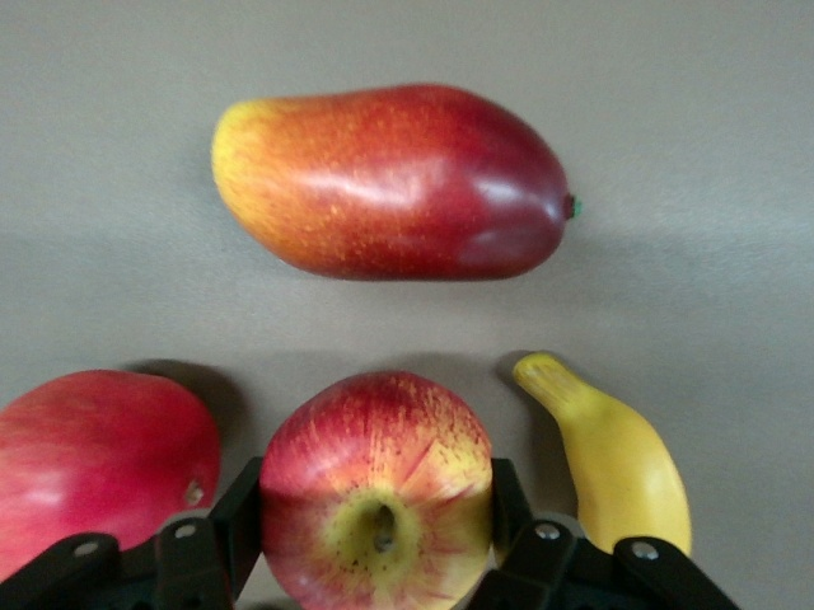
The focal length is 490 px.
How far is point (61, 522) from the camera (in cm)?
14.5
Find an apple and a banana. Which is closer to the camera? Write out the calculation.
Apple: at (377, 469), depth ≈ 13.0 cm
Banana: at (628, 486), depth ≈ 17.9 cm
Depths: 13.0 < 17.9
Closer to the camera: apple
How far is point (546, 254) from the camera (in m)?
0.167
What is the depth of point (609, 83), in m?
0.193
